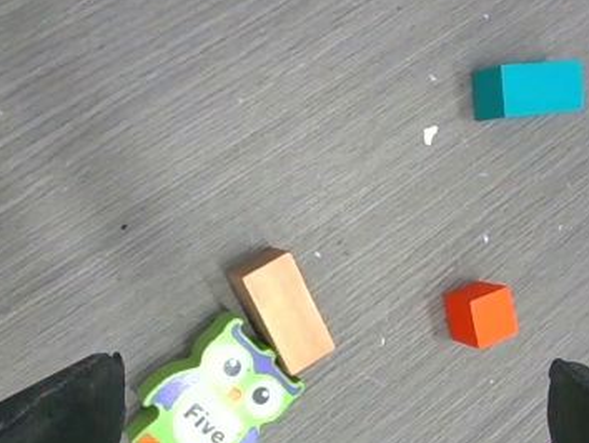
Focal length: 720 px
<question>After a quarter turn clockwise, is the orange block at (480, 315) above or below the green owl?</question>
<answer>below</answer>
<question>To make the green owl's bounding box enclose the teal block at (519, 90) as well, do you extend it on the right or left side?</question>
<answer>right</answer>
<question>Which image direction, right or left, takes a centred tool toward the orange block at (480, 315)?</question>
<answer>right</answer>
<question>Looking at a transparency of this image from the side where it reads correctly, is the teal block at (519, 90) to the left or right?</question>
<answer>right</answer>
